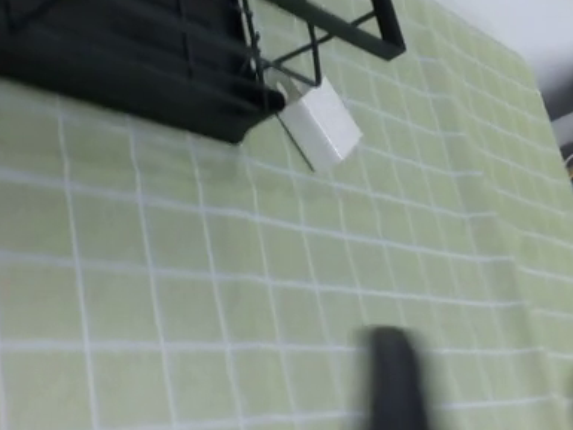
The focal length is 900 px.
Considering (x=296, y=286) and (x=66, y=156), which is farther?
(x=296, y=286)

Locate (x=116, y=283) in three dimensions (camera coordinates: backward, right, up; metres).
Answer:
(-0.460, -0.087, -0.035)

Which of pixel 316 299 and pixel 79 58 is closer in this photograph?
pixel 79 58

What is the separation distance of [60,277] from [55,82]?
10.2 cm

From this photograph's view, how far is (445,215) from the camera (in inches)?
30.30

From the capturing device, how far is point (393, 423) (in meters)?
0.09

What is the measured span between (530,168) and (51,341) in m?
0.68

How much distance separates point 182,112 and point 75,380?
0.18 meters

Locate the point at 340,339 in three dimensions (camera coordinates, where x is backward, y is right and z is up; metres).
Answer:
(-0.584, 0.034, -0.080)

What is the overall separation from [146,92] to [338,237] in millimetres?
196

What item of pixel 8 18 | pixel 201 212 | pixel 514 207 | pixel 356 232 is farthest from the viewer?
pixel 514 207

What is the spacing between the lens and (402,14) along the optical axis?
34.46 inches

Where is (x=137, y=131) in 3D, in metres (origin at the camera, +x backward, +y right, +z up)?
(-0.515, -0.086, 0.048)

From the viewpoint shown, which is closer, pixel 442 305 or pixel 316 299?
pixel 316 299

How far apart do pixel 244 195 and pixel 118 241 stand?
11.8 cm

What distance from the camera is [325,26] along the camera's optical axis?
47.2 cm

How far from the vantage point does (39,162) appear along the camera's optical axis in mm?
450

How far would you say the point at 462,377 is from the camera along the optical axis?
0.68 meters

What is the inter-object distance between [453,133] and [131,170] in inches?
16.75

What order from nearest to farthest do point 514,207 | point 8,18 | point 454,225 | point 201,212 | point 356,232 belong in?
point 8,18 → point 201,212 → point 356,232 → point 454,225 → point 514,207

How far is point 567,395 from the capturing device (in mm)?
817

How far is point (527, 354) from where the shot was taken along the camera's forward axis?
78.2 centimetres

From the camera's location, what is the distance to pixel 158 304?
1.559 feet
